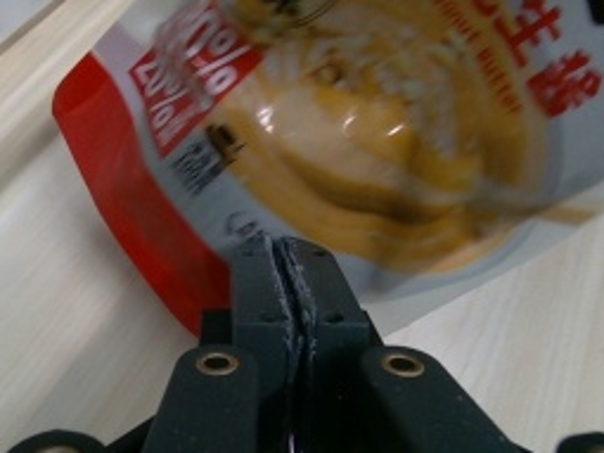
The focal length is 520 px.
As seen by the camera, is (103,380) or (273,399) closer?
(273,399)

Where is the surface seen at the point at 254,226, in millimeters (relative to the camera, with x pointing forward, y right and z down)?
(106, -10, 0)

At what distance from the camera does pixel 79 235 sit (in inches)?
5.13

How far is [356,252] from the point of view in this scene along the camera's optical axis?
112mm

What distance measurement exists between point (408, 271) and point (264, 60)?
5.7cm

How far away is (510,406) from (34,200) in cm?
14.5

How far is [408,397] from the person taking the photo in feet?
0.199

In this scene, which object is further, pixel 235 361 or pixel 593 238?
pixel 593 238

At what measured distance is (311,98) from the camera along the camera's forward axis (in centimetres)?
11.6

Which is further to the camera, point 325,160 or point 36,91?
point 36,91

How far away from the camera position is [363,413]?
66 millimetres

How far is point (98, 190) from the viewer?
0.416ft

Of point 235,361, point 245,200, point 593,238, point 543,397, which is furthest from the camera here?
point 593,238

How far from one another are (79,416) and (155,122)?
7.1cm

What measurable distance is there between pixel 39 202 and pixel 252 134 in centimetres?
6.2

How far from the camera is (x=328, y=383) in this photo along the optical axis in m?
0.074

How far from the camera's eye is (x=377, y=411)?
0.061 metres

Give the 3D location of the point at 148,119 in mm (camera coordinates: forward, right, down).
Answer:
(120, -37, -26)

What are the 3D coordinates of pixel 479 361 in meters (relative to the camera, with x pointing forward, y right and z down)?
(0.157, 0.051, 0.040)

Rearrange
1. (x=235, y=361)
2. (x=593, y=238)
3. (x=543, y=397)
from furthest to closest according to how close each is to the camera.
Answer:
(x=593, y=238) → (x=543, y=397) → (x=235, y=361)

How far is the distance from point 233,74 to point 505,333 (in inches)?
4.44

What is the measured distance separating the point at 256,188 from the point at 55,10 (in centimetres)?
10.5

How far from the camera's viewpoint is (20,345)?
114 mm
